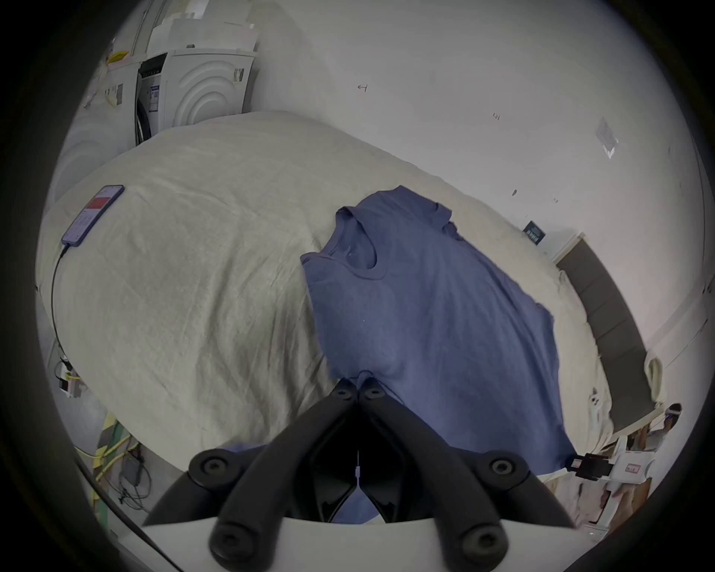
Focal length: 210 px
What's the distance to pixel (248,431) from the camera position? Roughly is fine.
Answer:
6 in
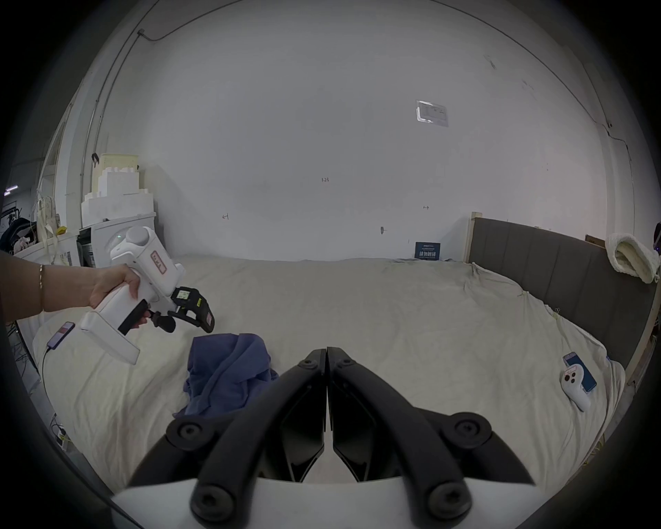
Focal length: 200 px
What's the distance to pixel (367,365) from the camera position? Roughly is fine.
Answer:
14 in
